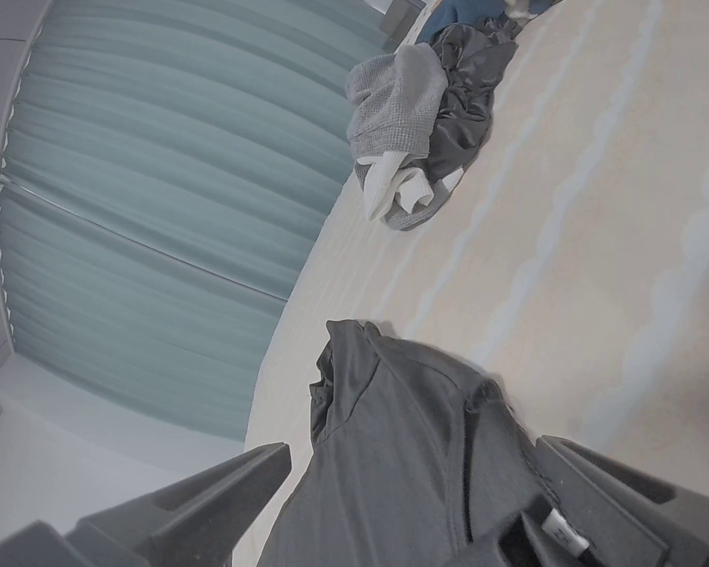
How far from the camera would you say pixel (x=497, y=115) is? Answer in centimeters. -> 23.2
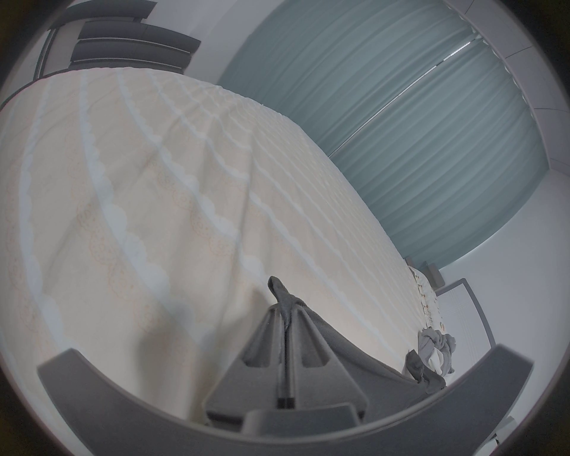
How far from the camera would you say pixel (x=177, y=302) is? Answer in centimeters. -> 8.6
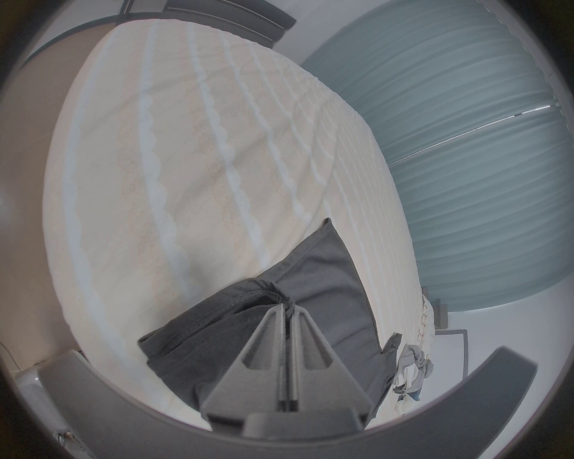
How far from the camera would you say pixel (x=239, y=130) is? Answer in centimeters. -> 17.1
